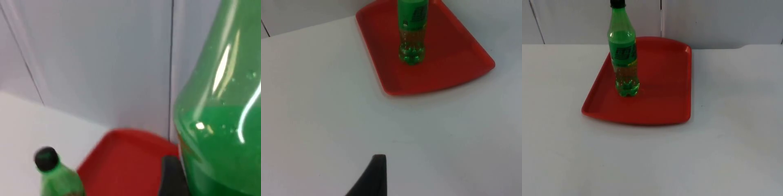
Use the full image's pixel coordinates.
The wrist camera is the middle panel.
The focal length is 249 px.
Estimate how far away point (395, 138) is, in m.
0.46
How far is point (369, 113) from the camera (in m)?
0.51
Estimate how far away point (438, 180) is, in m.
0.41
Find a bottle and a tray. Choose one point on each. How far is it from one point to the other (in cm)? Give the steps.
Bottle: pixel (413, 36), depth ≈ 53.0 cm
Tray: pixel (453, 53), depth ≈ 60.5 cm
Offset in the image plane ≈ 10.4 cm
Depth offset = 60.5 − 53.0 = 7.5 cm
Total distance = √(offset in the image plane² + depth offset²) = √(10.4² + 7.5²) = 12.8 cm
